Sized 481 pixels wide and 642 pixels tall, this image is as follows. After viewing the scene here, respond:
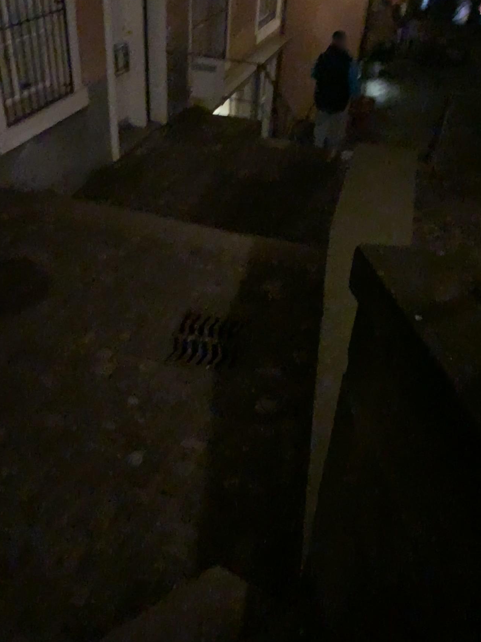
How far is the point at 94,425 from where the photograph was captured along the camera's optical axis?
2.71 m

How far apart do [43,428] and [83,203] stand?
232 cm

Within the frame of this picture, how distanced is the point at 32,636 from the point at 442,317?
66.2 inches

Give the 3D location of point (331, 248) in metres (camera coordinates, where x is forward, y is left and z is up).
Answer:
(3.50, -0.53, 0.42)

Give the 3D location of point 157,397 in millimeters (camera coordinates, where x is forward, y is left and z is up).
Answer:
(2903, 397, -363)

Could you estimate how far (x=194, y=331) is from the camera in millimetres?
3361

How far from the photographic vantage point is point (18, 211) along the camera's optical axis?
14.2 feet

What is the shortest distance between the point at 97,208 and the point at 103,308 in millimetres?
1257

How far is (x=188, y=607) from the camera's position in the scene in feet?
6.12

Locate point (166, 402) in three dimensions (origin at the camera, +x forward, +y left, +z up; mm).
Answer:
(2874, 353, -387)

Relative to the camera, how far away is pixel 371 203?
3.99m

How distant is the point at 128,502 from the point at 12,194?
3035 millimetres

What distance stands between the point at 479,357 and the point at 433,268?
0.25 m

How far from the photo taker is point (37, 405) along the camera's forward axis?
2.79 m

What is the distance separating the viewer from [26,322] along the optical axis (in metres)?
3.28

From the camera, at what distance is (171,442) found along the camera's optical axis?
2.65m

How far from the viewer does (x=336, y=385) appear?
263 cm

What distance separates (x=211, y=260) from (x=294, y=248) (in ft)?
2.03
